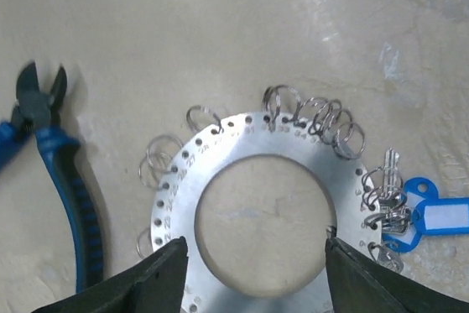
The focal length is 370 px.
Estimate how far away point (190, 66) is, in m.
0.235
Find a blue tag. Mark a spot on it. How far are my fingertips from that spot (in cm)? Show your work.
Where the fingertips would meet: at (256, 234), depth ≈ 14.8 cm
Blue tag: at (448, 216), depth ≈ 22.0 cm
Forward = object depth - fingertip depth = 22.0 - 14.8 = 7.2 cm
Right of the fingertips ≈ 11.6 cm
Down from the fingertips ≈ 0.2 cm
Distance = √(forward² + right² + down²) = √(7.2² + 11.6² + 0.2²) = 13.7 cm
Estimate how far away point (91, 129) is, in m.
0.234
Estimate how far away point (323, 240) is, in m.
0.228
